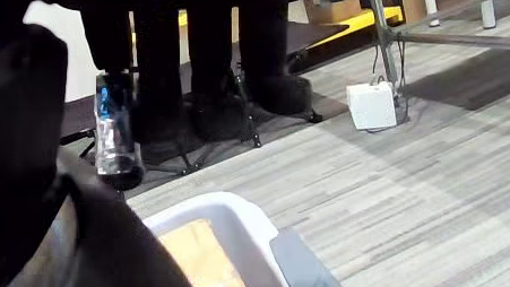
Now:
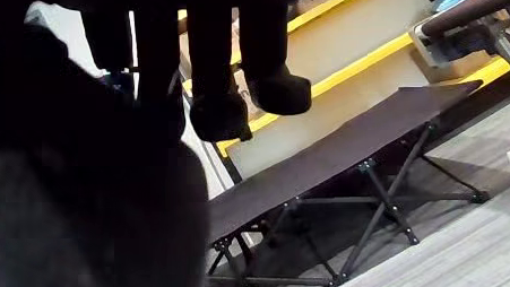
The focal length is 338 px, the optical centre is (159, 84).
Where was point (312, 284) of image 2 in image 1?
[169, 170]
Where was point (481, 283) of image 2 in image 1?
[296, 181]
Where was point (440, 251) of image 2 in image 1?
[273, 155]
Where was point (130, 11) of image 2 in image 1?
on the gripper
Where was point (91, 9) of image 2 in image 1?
on the gripper
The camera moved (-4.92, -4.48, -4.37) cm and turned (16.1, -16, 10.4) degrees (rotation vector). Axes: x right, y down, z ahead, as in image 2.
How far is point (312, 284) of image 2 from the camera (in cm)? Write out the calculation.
In image 1: (169, 170)
Lens distortion: small
Corrected for the turn = (169, 170) rotated by (-16.1, 16, -10.4) degrees = (303, 278)
Parallax in x = 303 - 312 = -9 px, too small to triangulate
Estimated depth ≈ 138.7 cm
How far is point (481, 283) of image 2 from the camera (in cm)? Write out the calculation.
In image 1: (296, 181)
Lens distortion: too large to triangulate
Estimated depth ≈ 98.5 cm
